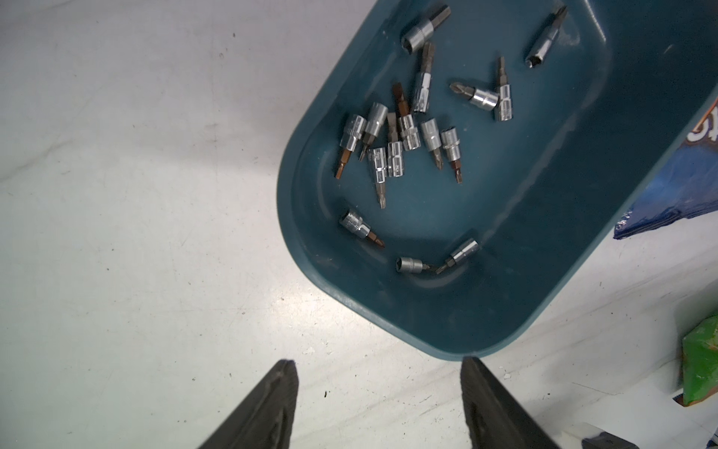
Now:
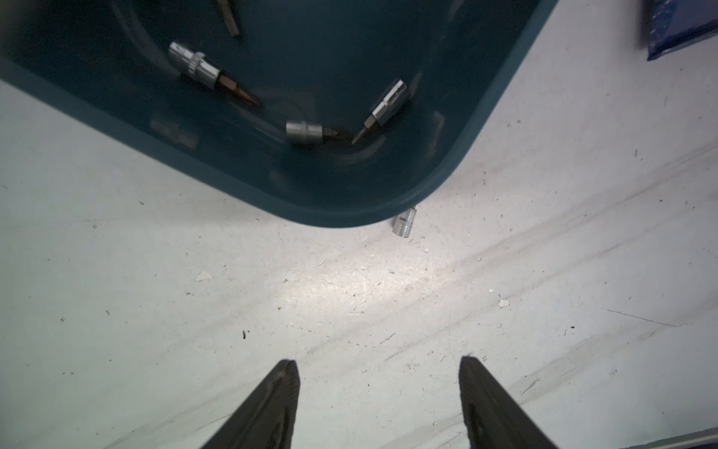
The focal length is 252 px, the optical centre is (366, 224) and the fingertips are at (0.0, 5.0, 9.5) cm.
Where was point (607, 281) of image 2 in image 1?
[574, 363]
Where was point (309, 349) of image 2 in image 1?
[368, 405]
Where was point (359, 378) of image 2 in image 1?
[399, 428]
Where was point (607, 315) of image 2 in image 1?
[571, 386]
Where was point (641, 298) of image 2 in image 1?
[593, 375]
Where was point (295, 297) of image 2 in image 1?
[369, 367]
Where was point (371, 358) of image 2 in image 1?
[411, 413]
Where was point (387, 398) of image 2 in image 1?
[415, 443]
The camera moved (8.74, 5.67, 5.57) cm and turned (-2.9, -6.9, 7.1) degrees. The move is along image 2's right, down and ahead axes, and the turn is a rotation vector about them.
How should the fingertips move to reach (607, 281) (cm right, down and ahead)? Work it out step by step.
Same point in image 1: (574, 363)
Lens distortion: small, but non-square pixels can throw off triangulation
Depth ≈ 19.6 cm
Right of the camera ≈ 18.8 cm
Down from the camera ≈ 4.2 cm
Offset = (right, down, depth) - fingertips = (18.8, 4.2, 19.6) - (0.0, 5.0, 9.5) = (18.8, -0.8, 10.1) cm
Would closing now pinch that exact spot? no
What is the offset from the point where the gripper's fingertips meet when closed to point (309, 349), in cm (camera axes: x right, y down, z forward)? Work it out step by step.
Same point in image 1: (368, 405)
Lens distortion: small
Without the rotation = (368, 405) rotated by (2.9, 6.9, -7.1) degrees = (419, 385)
Parallax in x = 419 - 309 = 110 px
Pixels from centre = 419 - 366 = 53 px
Depth = (focal length · move right - pixels from centre · move ahead) / parallax = (252 · 8.74 - 53 · 5.57) / 110 = (2202.48 - 295.21) / 110 = 1907.27 / 110 = 17.3 cm
Right of the camera ≈ -4.0 cm
Down from the camera ≈ 8.1 cm
Offset = (right, down, depth) - fingertips = (-4.0, 8.1, 17.3) - (0.0, 5.0, 9.5) = (-4.0, 3.1, 7.8) cm
Would closing now pinch that exact spot? no
